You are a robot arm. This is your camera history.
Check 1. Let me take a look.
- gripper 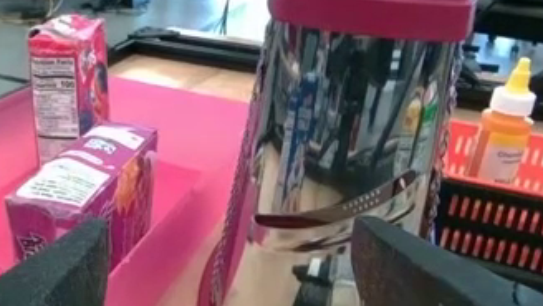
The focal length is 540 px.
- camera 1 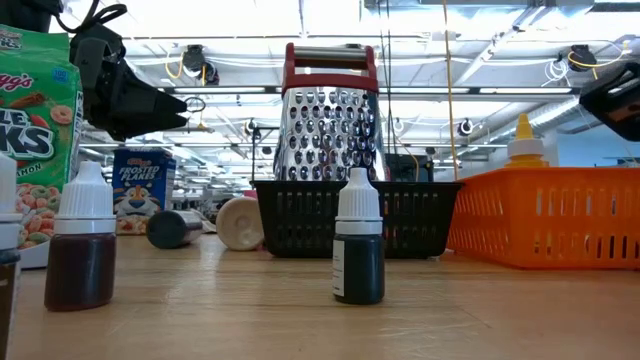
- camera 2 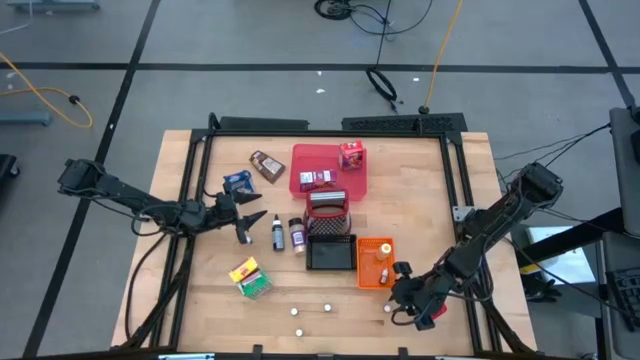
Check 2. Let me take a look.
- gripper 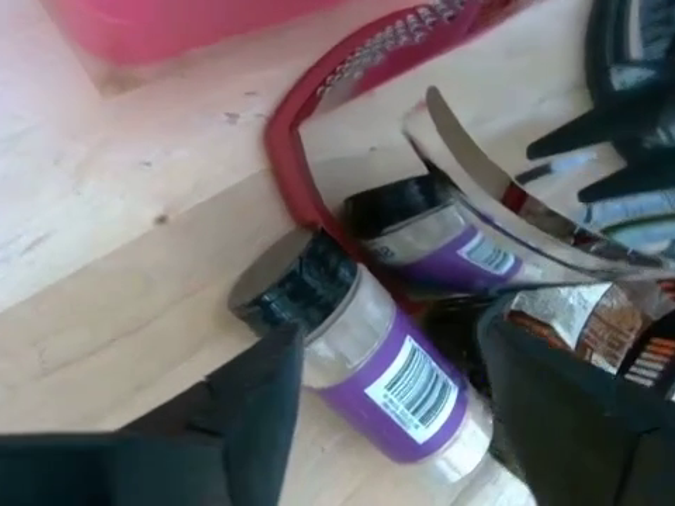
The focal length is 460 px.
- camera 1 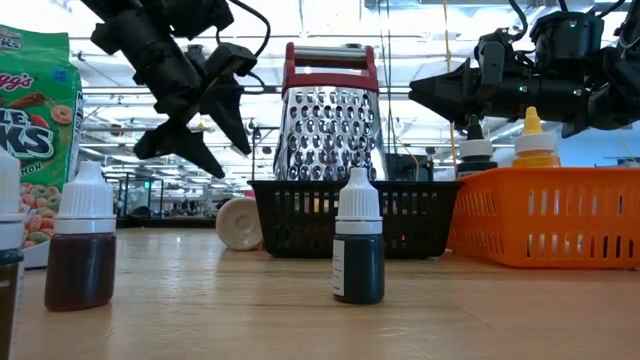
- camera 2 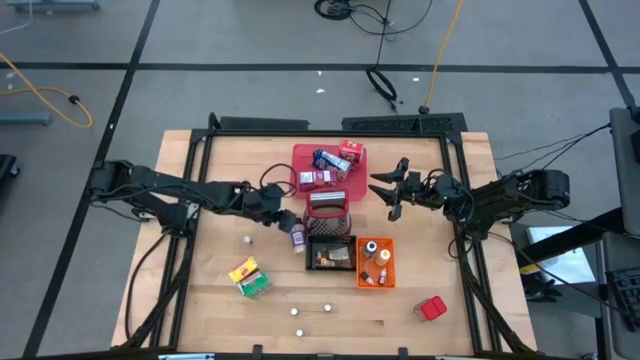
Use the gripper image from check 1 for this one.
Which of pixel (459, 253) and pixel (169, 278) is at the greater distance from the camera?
pixel (459, 253)

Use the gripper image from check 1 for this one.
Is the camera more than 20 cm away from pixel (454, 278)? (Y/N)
N

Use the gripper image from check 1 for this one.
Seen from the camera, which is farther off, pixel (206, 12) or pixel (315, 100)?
pixel (206, 12)

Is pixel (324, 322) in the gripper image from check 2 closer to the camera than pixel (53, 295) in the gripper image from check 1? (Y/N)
N

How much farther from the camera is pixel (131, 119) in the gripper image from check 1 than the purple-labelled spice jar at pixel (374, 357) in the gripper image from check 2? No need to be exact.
30 cm

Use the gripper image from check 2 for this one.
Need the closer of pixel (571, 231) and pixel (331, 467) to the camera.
pixel (571, 231)

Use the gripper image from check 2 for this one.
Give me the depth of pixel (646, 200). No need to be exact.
~10 cm

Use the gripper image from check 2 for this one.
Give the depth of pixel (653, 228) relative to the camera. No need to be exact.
~10 cm

